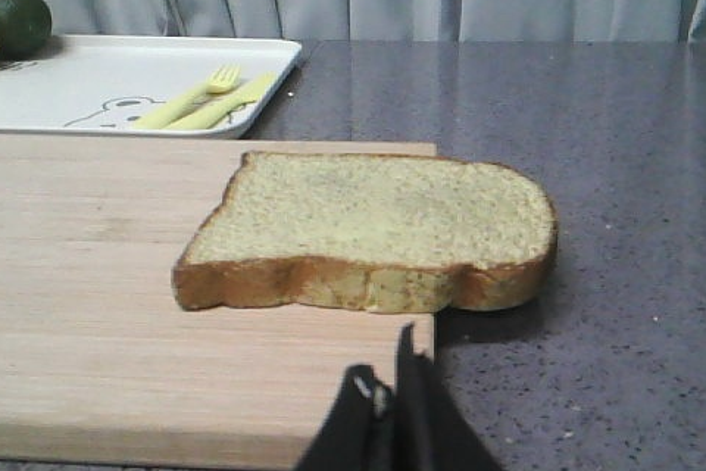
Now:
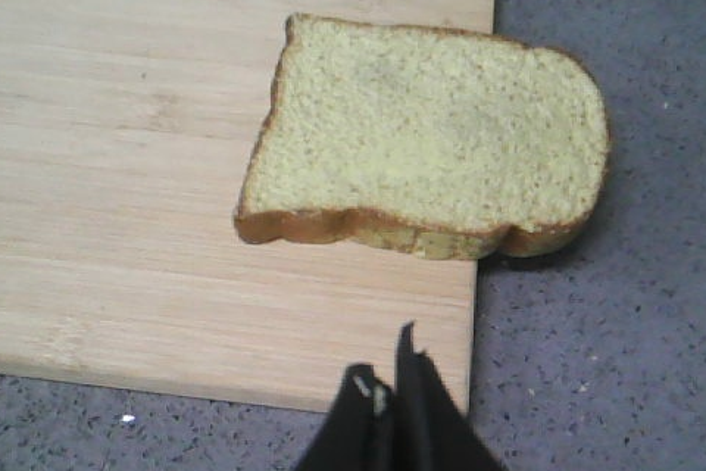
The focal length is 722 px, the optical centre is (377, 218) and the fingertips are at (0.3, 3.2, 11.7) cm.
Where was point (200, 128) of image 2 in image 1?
[149, 237]
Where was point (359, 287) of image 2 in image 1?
[306, 338]
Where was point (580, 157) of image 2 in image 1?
[527, 223]
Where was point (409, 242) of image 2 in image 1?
[360, 291]
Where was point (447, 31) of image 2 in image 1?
[392, 155]
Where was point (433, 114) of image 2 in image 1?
[380, 199]
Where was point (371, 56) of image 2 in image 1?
[321, 171]
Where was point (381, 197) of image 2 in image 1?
[329, 249]
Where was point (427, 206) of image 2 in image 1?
[376, 253]
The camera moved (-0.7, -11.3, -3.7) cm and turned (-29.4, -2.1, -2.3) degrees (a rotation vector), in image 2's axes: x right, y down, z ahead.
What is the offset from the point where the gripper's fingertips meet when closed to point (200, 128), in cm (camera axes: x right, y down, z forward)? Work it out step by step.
Same point in image 1: (149, 237)
Lens distortion: small
Corrected for the turn = (149, 237) rotated by (29.4, 2.1, 2.3) degrees = (158, -172)
Parallax in y = -172 - 128 = -300 px
Pixels from centre = -172 - 218 = -390 px
Depth = (focal length * move down - pixels from centre * move ahead) / parallax = (722 * (-11.3) - (-390) * (-3.7)) / (-300) = (-8158.6 - 1443) / (-300) = -9601.6 / (-300) = 32.0 cm
Right of the camera = (x - centre x) * depth / focal length = (200 - 377) * 32.0 / 722 = -7.8 cm
Down from the camera = (y - centre y) * depth / focal length = (128 - 218) * 32.0 / 722 = -4.0 cm
Offset = (right, down, depth) - fingertips = (-7.8, -4.0, 32.0) - (0.3, 3.2, 11.7) = (-8.1, -7.2, 20.3) cm
Would closing now pinch that exact spot? no
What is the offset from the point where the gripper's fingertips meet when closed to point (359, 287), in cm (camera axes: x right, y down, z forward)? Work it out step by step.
Same point in image 1: (306, 338)
Lens distortion: small
Corrected for the turn = (306, 338) rotated by (29.4, 2.1, 2.3) degrees = (333, -47)
Parallax in y = -47 - 287 = -334 px
Pixels from centre = -47 - 218 = -265 px
Depth = (focal length * move down - pixels from centre * move ahead) / parallax = (722 * (-11.3) - (-265) * (-3.7)) / (-334) = (-8158.6 - 980.5) / (-334) = -9139.1 / (-334) = 27.4 cm
Right of the camera = (x - centre x) * depth / focal length = (359 - 377) * 27.4 / 722 = -0.7 cm
Down from the camera = (y - centre y) * depth / focal length = (287 - 218) * 27.4 / 722 = 2.6 cm
Offset = (right, down, depth) - fingertips = (-0.7, 2.6, 27.4) - (0.3, 3.2, 11.7) = (-1.0, -0.6, 15.7) cm
Would closing now pinch that exact spot? no
